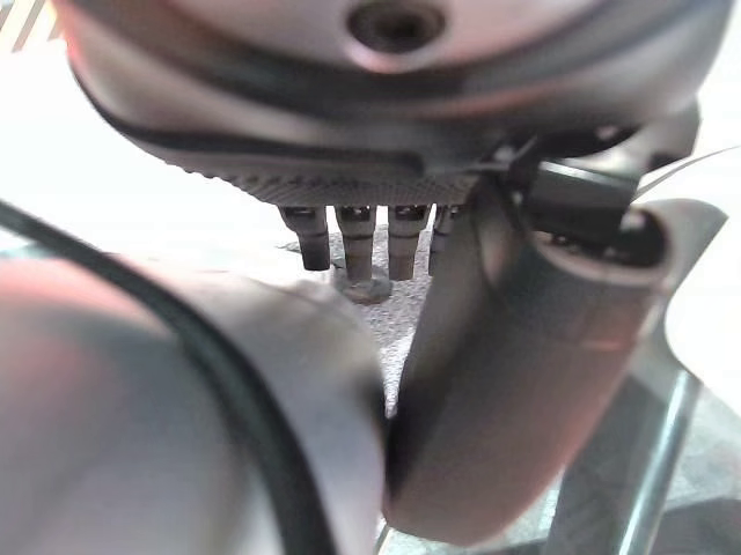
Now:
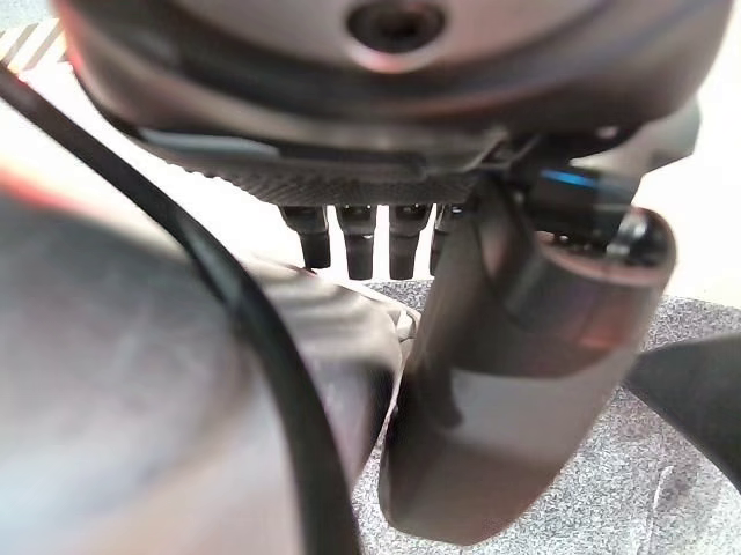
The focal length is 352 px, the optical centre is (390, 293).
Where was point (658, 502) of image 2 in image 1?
hidden
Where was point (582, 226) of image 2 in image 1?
on the gripper
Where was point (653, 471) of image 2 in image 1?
hidden
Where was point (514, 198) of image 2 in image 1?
on the gripper
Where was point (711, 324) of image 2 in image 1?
hidden
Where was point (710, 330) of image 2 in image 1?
hidden
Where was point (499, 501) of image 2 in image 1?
on the gripper
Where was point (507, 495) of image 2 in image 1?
on the gripper
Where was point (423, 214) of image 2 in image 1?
on the gripper
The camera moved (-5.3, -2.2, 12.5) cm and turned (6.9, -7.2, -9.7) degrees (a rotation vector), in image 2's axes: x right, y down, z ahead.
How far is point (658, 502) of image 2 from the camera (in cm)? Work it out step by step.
In image 1: hidden, so can't triangulate
Depth ≈ 51.3 cm
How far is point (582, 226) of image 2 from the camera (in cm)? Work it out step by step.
In image 1: it moves with the camera, so can't triangulate
Depth ≈ 6.3 cm
